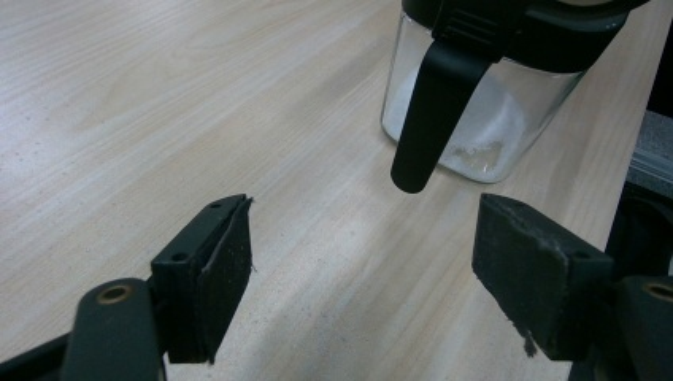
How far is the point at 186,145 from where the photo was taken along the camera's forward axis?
0.180 meters

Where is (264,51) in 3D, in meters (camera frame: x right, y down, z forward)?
(-0.049, -0.093, 0.231)

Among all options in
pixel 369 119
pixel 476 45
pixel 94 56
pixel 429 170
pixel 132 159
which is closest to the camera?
pixel 476 45

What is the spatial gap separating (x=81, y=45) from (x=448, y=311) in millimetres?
272

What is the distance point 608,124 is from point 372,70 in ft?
0.484

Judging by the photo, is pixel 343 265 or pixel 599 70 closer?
pixel 343 265

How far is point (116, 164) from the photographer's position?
17.1cm

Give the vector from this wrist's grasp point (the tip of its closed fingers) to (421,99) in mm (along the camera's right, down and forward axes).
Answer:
(19, -39, 4)

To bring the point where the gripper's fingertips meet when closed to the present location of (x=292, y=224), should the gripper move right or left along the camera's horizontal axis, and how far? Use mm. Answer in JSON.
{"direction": "left", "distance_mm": 30}

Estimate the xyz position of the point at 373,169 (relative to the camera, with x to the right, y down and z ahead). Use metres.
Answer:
(0.019, -0.011, 0.177)

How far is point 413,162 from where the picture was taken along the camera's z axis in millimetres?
135

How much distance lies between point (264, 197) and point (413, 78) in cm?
8.7

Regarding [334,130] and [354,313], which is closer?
[354,313]

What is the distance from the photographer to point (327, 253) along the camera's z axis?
0.150 meters

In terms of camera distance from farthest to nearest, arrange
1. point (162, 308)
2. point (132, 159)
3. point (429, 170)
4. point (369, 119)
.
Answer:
point (369, 119) → point (132, 159) → point (429, 170) → point (162, 308)

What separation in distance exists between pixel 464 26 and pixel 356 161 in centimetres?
8.7

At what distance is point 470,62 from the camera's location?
0.108m

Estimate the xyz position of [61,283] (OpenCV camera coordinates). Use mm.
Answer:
(-110, 37, 136)

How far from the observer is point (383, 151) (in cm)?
18.5

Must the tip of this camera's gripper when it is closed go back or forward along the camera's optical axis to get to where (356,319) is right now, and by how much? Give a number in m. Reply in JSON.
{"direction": "forward", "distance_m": 0.020}

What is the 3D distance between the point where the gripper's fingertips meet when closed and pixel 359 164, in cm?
6.9

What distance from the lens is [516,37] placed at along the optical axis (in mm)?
107

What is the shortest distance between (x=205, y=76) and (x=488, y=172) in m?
0.173

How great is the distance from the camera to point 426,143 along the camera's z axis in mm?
128

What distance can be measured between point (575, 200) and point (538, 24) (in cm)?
10.5

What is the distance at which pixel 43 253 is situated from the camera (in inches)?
5.62

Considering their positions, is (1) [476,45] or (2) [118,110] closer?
(1) [476,45]
